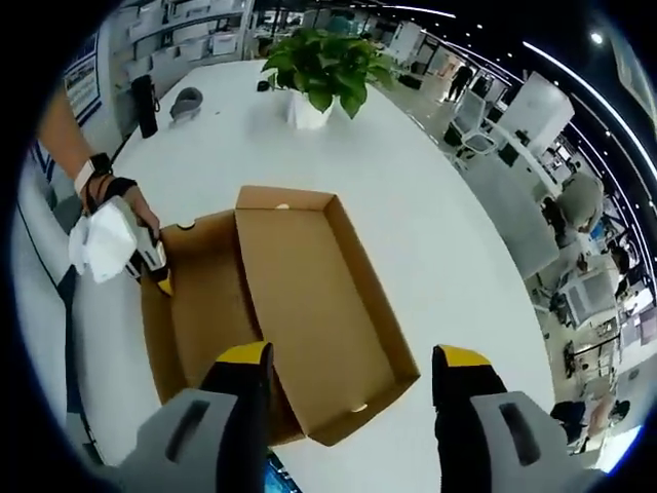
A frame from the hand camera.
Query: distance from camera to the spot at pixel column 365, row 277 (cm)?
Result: 30.1 cm
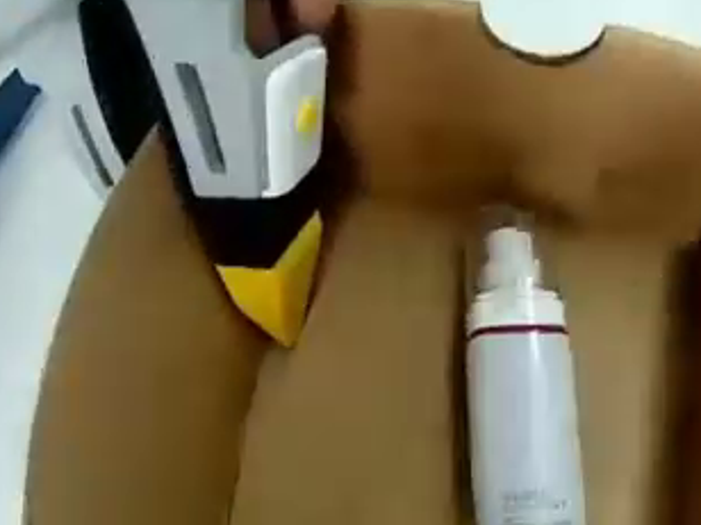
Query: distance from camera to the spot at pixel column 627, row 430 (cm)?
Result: 12.8 cm
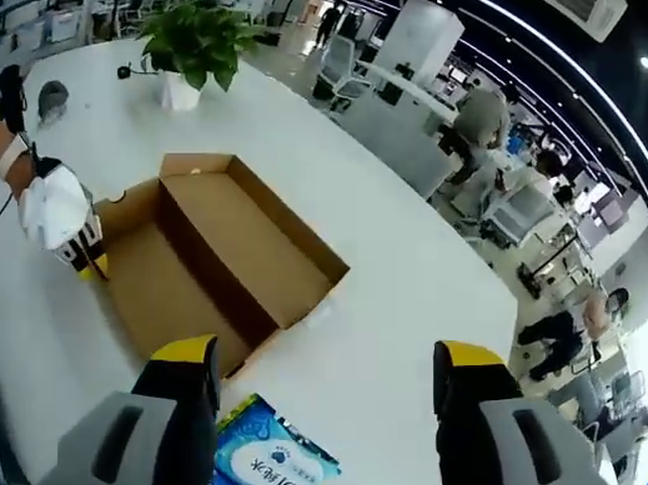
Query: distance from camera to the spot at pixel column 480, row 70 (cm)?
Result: 375.6 cm
